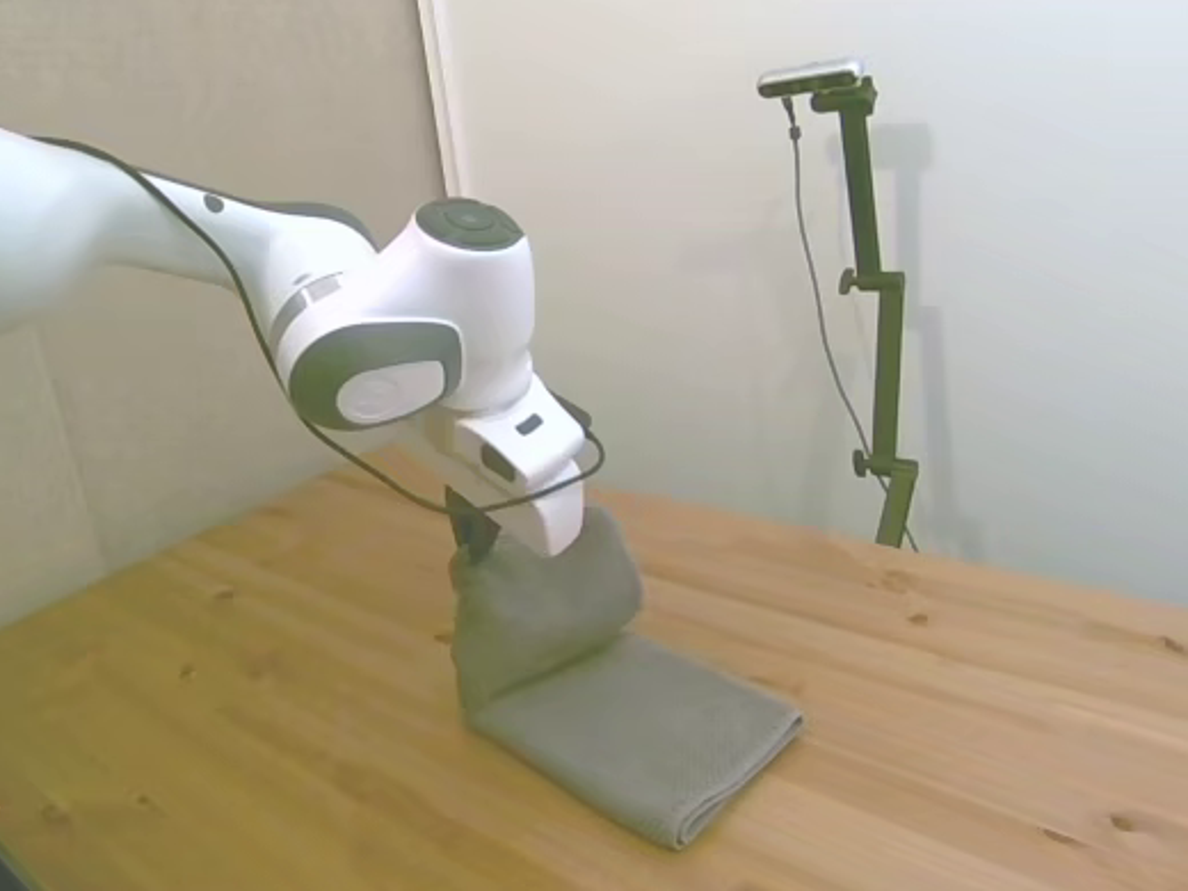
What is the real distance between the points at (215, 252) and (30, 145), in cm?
15.5
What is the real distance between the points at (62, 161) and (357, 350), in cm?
18.5
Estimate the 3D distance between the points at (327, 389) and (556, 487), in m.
0.188
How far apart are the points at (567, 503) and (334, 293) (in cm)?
23.0
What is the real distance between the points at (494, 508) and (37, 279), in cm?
37.3
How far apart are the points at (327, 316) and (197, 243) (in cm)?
10.8
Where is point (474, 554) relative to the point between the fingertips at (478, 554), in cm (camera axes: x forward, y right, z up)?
-2.0, -0.3, 0.5
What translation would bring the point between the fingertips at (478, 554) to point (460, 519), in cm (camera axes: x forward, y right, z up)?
-3.2, -1.4, 3.7
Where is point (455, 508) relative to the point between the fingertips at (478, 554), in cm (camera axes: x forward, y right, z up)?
-3.6, -1.7, 4.7
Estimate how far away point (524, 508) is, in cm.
66.4
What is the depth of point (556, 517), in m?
0.646
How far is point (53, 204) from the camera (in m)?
0.429
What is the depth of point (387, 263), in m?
0.559
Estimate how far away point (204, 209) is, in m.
0.572
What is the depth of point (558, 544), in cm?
66.3
